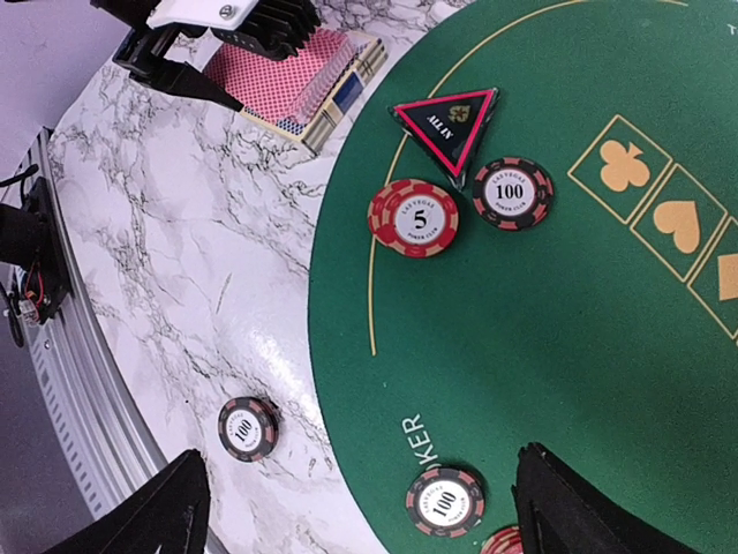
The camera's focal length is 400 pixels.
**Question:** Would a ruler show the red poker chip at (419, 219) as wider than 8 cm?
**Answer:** no

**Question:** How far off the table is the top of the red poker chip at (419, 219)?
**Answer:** 1.6 cm

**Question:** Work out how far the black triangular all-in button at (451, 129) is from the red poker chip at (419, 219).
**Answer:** 5.7 cm

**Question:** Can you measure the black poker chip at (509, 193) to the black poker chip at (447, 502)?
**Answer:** 16.1 cm

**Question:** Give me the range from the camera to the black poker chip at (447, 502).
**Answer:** 17.5 cm

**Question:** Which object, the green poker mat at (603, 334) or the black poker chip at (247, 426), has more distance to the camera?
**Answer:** the black poker chip

